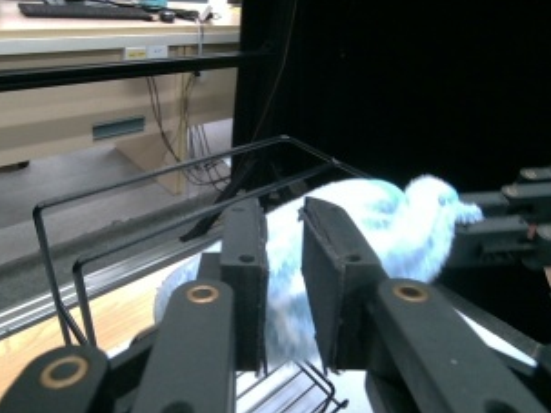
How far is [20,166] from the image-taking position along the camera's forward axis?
1.79m

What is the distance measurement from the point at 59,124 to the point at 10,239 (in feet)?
1.58

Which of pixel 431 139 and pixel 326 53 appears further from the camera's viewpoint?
pixel 326 53

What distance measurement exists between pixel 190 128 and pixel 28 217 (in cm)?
75.5

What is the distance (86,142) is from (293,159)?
2.631 feet

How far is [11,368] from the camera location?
15.77 inches

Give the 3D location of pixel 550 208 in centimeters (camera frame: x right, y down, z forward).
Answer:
(13.7, 0.1, 21.0)

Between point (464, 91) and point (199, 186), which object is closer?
point (464, 91)

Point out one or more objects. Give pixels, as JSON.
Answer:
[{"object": "sock", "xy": [364, 221]}]

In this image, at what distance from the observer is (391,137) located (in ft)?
4.56

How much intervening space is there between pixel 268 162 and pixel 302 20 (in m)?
0.53

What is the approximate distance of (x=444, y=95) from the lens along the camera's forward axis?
122.8cm

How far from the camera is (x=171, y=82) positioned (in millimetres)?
1517

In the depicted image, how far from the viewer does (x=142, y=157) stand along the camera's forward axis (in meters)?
1.90

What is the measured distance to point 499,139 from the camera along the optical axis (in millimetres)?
1154

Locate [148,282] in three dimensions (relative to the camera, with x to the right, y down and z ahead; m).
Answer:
(-0.181, 0.108, 0.543)

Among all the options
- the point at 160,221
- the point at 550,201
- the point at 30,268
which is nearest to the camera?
the point at 550,201

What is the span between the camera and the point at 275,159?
1.60 metres
